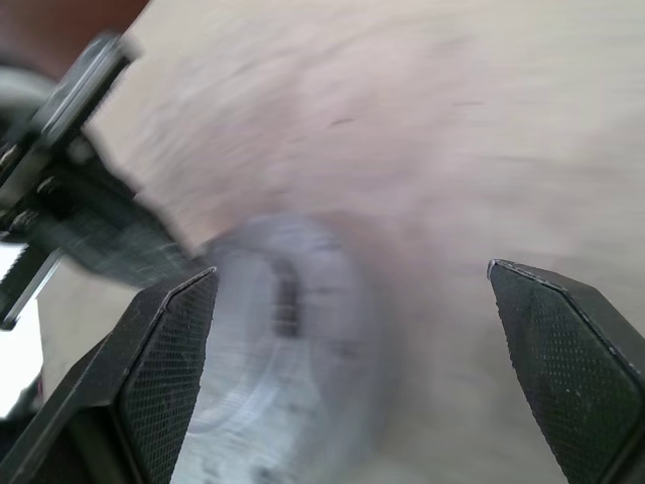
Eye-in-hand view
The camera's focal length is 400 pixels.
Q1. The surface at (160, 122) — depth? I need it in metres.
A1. That's 0.366 m.

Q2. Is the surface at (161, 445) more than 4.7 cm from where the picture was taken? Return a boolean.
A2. true

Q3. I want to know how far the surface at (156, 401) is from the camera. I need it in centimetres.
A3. 6.6 cm.

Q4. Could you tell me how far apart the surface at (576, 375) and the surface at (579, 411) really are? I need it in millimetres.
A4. The distance is about 6 mm.

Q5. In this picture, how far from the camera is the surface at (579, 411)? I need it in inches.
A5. Roughly 2.6 in from the viewpoint.

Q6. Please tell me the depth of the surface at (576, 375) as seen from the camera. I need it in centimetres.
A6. Depth: 6.8 cm.

